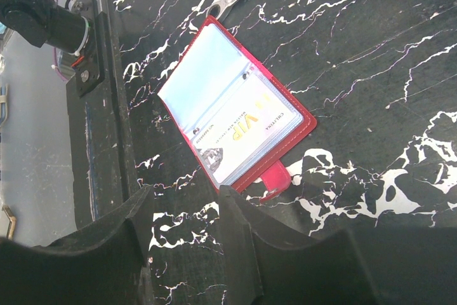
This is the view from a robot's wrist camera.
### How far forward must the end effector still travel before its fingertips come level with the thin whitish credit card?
8.7 cm

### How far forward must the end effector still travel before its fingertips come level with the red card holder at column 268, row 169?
5.3 cm

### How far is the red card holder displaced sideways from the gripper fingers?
6.7 cm to the right

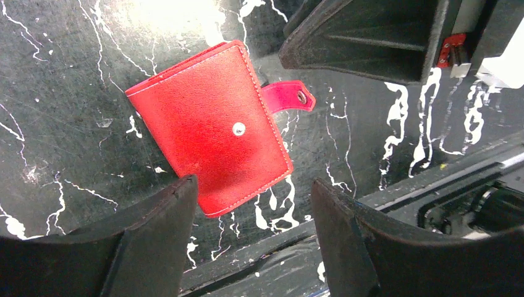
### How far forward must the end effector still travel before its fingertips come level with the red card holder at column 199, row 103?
4.7 cm

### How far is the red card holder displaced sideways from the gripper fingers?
3.4 cm to the left

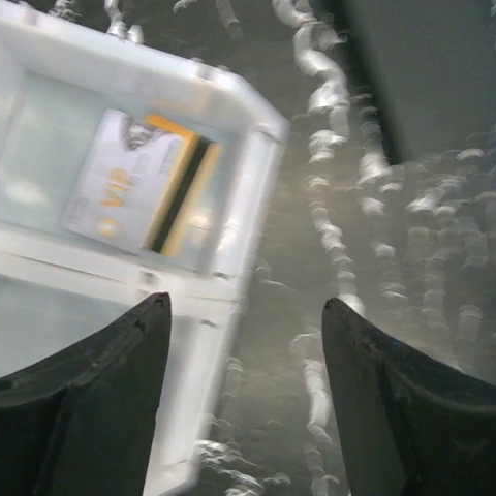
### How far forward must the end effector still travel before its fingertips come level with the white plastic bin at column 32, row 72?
19.0 cm

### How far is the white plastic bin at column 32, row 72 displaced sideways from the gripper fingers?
13.9 cm to the left

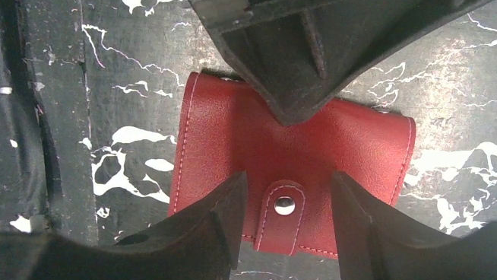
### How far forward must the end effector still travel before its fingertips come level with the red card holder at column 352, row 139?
1.1 cm

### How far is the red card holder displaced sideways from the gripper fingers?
2.9 cm to the right

